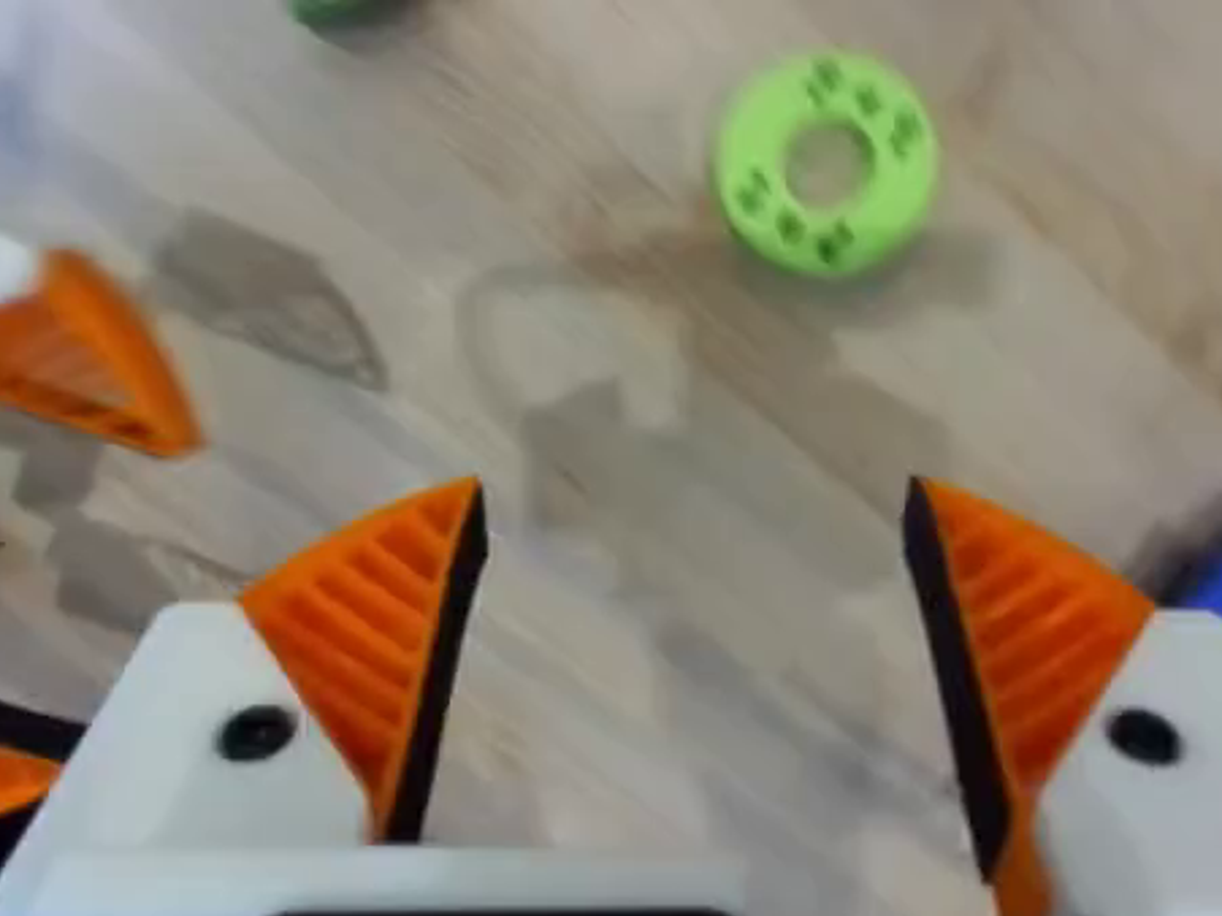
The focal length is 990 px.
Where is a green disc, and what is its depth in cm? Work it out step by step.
Pixel: (830, 85)
Opposite edges: (726, 215), (924, 116)
Apparent size = √((924 − 726)² + (215 − 116)²) = 221 px
Physical size ≈ 8.8 cm
Distance from the camera = focal length × physical size / apparent size = 990 × 8.8 / 221 = 39.4 cm
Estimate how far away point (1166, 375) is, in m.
0.439
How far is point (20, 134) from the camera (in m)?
0.392
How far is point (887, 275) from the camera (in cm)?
42.3
